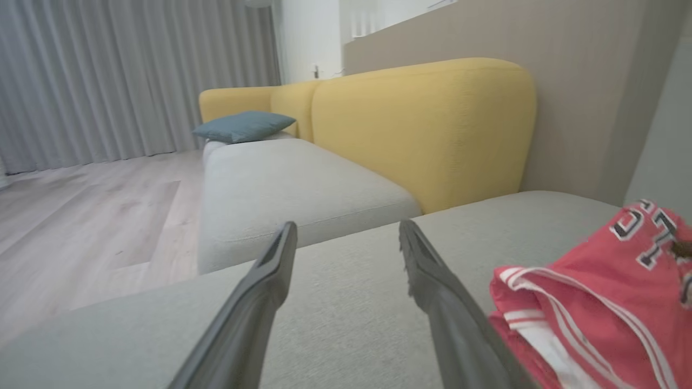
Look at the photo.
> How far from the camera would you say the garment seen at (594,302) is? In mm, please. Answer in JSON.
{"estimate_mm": 215}
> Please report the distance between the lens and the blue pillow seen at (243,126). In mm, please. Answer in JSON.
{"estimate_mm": 1545}
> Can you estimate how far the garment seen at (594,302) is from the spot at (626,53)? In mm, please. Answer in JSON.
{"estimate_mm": 659}
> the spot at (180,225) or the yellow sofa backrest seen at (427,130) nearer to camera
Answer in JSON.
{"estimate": "yellow sofa backrest seen at (427,130)"}
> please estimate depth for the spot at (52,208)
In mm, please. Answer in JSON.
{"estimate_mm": 1623}
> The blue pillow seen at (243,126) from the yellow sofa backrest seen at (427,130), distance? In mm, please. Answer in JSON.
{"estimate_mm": 1207}
